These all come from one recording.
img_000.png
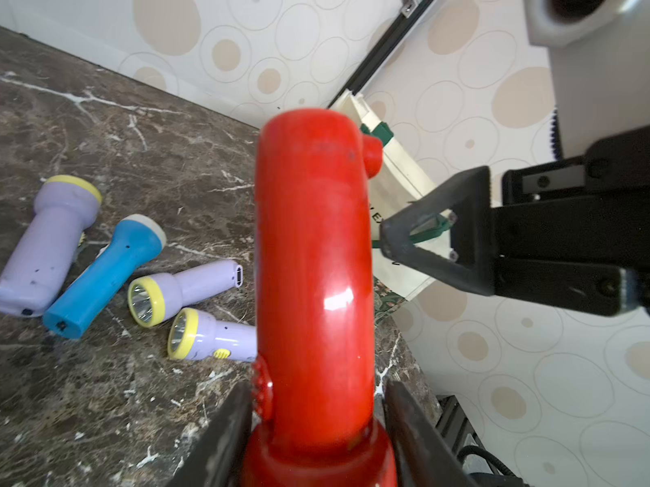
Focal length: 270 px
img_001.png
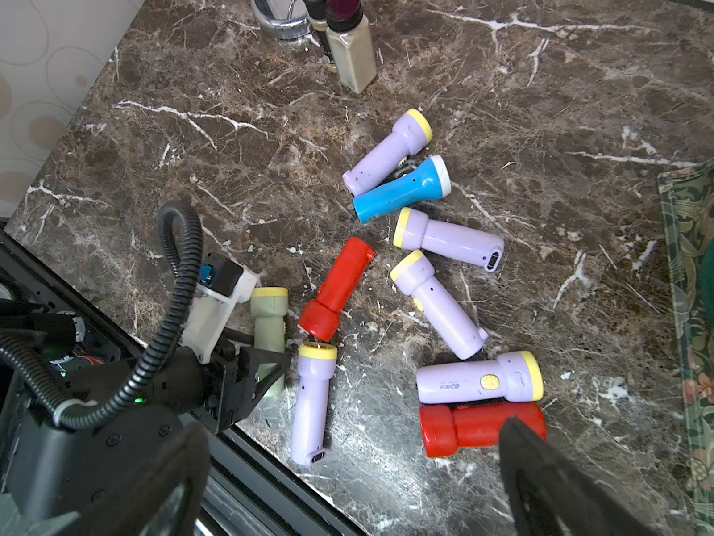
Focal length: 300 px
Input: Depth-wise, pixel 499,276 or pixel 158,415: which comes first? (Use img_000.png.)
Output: Comparing how far pixel 499,276 and pixel 158,415 are from the camera, the nearer is pixel 499,276.
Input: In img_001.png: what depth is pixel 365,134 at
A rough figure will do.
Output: From where the picture was taken, pixel 365,134 is about 42 cm away.
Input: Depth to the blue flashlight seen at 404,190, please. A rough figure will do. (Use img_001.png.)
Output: The depth of the blue flashlight seen at 404,190 is 36 cm.
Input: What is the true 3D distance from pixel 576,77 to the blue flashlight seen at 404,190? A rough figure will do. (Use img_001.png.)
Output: Between pixel 576,77 and the blue flashlight seen at 404,190, the distance is 26 cm.
